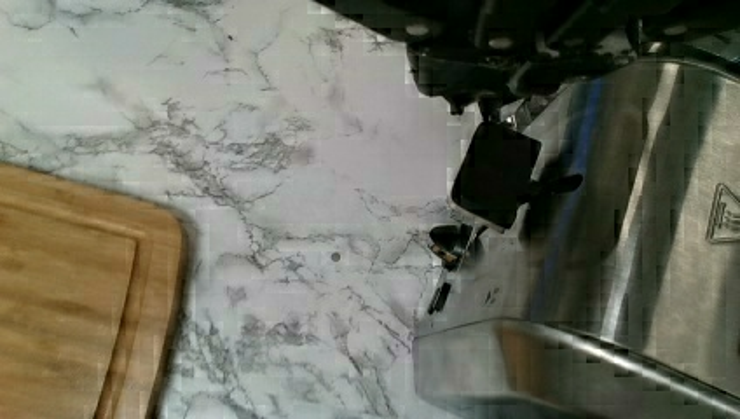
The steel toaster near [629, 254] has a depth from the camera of 6.8 inches.
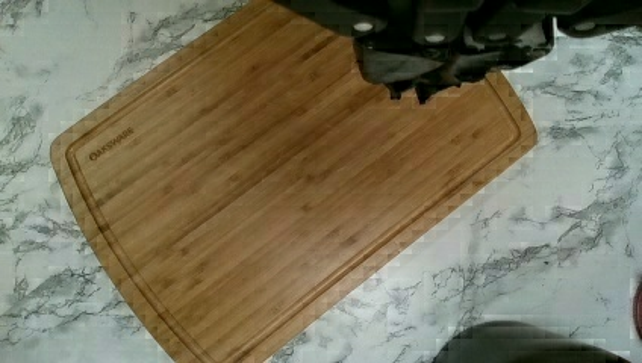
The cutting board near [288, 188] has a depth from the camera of 17.7 inches.
